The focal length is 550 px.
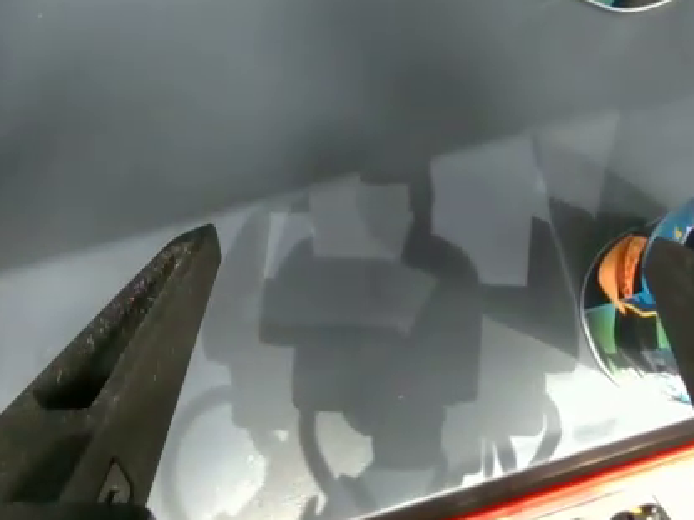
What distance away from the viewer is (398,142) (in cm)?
21.8

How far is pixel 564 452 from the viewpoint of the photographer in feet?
0.614

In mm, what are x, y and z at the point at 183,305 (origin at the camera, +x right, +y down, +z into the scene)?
(-32, 9, 110)

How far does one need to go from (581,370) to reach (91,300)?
0.188 meters

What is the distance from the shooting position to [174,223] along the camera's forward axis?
0.720 ft

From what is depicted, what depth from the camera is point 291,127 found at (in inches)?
8.78

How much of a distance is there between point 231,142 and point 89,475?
168 millimetres

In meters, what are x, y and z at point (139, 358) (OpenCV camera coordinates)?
(-0.033, 0.016, 0.090)

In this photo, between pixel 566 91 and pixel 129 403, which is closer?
pixel 129 403

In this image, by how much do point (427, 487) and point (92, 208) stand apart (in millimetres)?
168

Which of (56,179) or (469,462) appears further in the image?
(56,179)

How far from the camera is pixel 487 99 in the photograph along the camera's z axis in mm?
218

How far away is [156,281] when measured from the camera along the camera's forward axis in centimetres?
10.6

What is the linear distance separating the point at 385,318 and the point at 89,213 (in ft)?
0.409

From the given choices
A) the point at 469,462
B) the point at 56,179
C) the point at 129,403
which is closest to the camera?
the point at 129,403

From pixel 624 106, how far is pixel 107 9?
218 millimetres

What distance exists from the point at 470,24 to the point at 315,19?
0.064 meters

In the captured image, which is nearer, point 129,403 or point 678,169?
point 129,403

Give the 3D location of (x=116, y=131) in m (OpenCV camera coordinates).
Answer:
(-0.093, -0.052, 0.230)

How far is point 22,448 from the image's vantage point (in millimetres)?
73

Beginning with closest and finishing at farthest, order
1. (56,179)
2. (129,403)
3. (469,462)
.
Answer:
(129,403)
(469,462)
(56,179)

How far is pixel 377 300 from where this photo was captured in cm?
20.6

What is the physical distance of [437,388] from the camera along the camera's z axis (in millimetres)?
198
